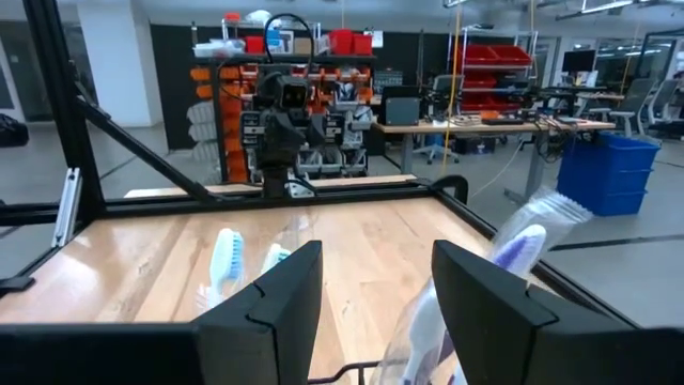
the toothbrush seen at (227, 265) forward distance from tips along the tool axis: 0.078 meters
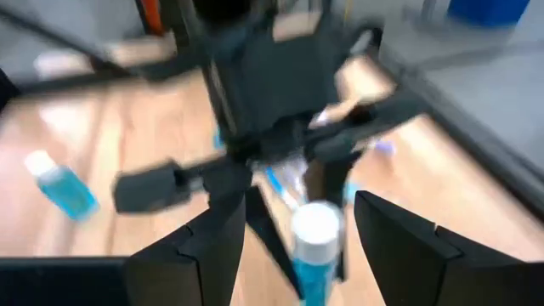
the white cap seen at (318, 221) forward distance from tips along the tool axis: 0.011 meters
